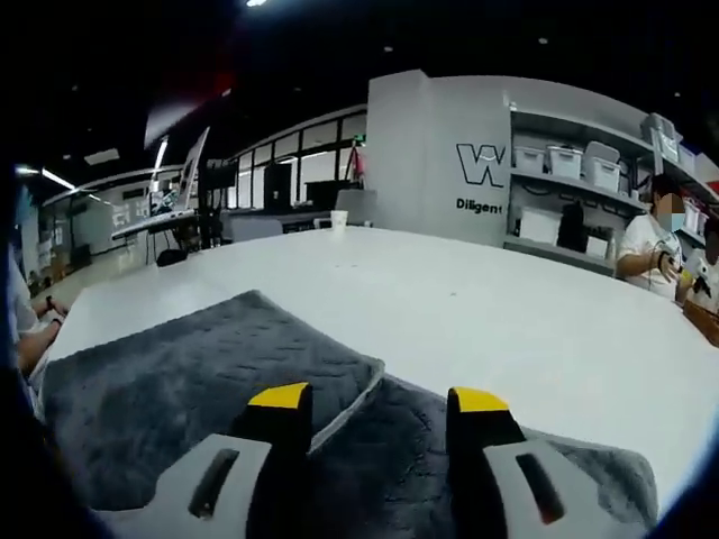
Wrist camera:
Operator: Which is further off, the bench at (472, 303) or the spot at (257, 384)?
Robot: bench at (472, 303)
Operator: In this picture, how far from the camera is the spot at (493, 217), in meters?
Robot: 2.549
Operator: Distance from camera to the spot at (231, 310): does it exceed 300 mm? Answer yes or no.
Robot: No.
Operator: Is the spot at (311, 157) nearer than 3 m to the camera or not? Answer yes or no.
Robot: No.
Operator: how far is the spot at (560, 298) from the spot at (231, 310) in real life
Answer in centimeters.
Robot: 53.0
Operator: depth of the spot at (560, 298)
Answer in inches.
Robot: 13.3
